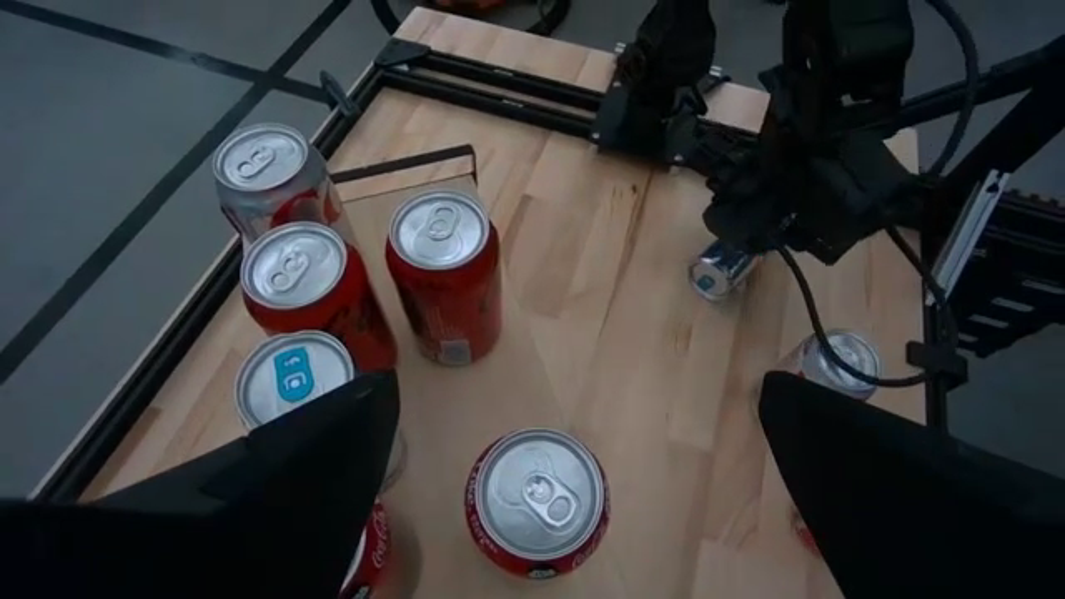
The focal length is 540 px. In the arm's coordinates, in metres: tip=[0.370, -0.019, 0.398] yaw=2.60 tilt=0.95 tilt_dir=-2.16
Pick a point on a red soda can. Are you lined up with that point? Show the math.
Red soda can: at (538, 491)
Spot straight below the gripper: (541, 535)
Error right in the picture ≈ -0.001 m
Error up in the picture ≈ 0.017 m
Picture right, in the arm's axes = (cos(yaw), sin(yaw)) = (cos(2.60), sin(2.60)) = (-0.857, 0.516)
Picture up, in the arm's axes = (-sin(yaw), cos(yaw)) = (-0.516, -0.857)
Move = error right * picture right + error up * picture up = -0.001 * (-0.857, 0.516) + 0.017 * (-0.516, -0.857) = (-0.008, -0.015) m
New position = tip + move = (0.370, -0.019) + (-0.008, -0.015) = (0.362, -0.034) m
Distance to move = sqrt((-0.008)^2 + (-0.015)^2) = 0.017 m
Lined up (within 0.02 m)? 0.017 < 0.02, so yes
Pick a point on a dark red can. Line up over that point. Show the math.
Dark red can: at (368, 568)
Spot straight below the gripper: (541, 535)
Error right in the picture ≈ -0.070 m
Error up in the picture ≈ -0.012 m
Picture right, in the arm's axes = (cos(yaw), sin(yaw)) = (cos(2.60), sin(2.60)) = (-0.857, 0.516)
Picture up, in the arm's axes = (-sin(yaw), cos(yaw)) = (-0.516, -0.857)
Move = error right * picture right + error up * picture up = -0.070 * (-0.857, 0.516) + (-0.012) * (-0.516, -0.857) = (0.066, -0.026) m
New position = tip + move = (0.370, -0.019) + (0.066, -0.026) = (0.436, -0.045) m
Distance to move = sqrt(0.066^2 + (-0.026)^2) = 0.071 m
Lined up to begin with (within 0.02 m)? 0.071 >= 0.02, so no
